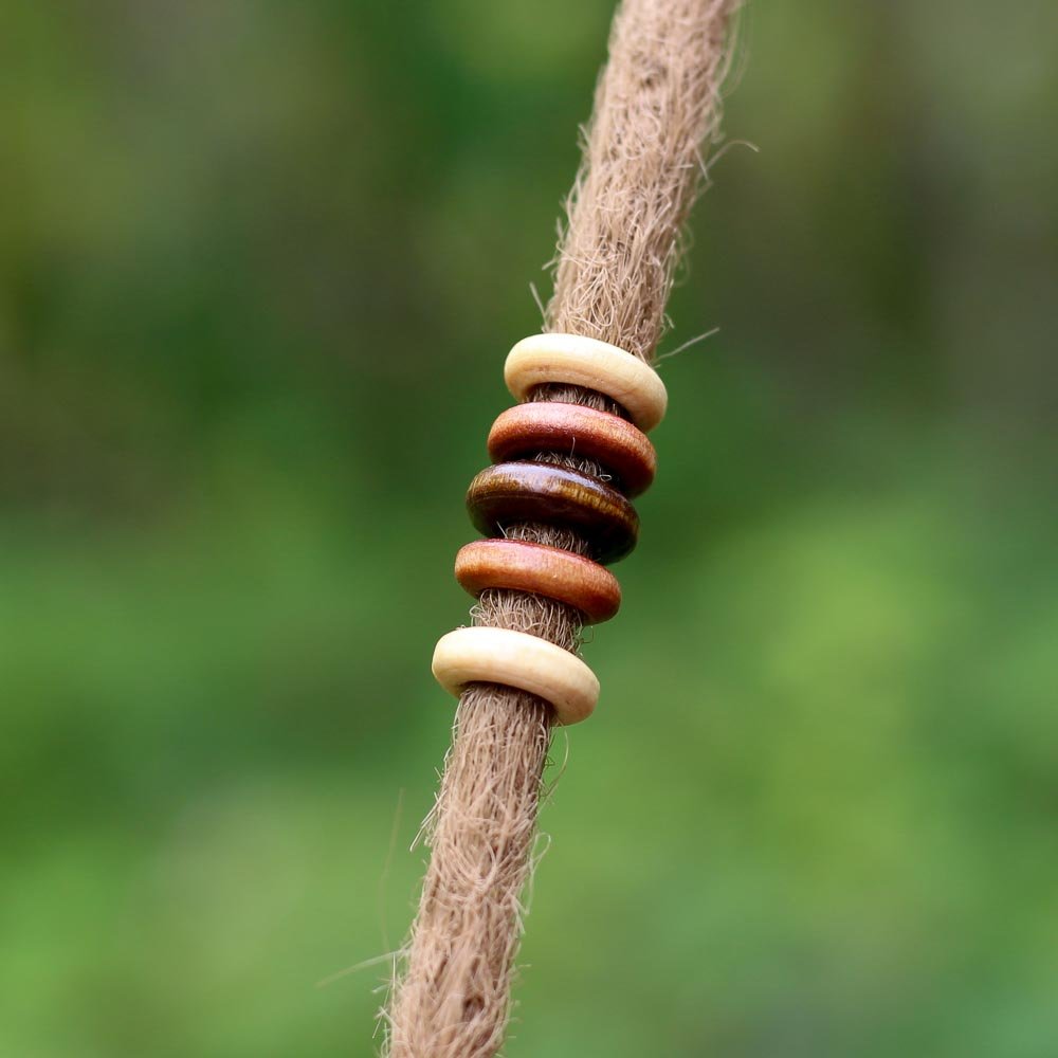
### how far between the reddish brown bead located at (576, 439) and the stack of beads located at (557, 509)
(in cm) Reply in plain English.
That's roughly 0.5 centimeters.

### Is the gap between the camera and the wooden bead located at (517, 669) smaller than 30 centimeters? Reply YES or NO.
YES

### Could you estimate how far the reddish brown bead located at (576, 439) is from the camera, in cm? Reply in plain English.
Around 13.0 centimeters.

### Work out how far the stack of beads located at (557, 509) is from the camera's viewpoint. (in cm) Reply in plain English.
Somewhere near 12.9 centimeters.

### How far is the dark brown bead located at (553, 505) to the wooden bead located at (517, 669), in cm? Reply in plain English.
About 1.2 centimeters.

### is the dark brown bead located at (553, 505) further away than 20 centimeters from cam
Reply YES or NO.
NO

### In this picture, how far from the camera is the surface at (615, 267), in cm? Reply in plain English.
That's 13.7 centimeters.

### If I'm looking through this camera, how far away is the surface at (681, 38), in cm? Reply in plain English.
Roughly 15.0 centimeters from the viewpoint.

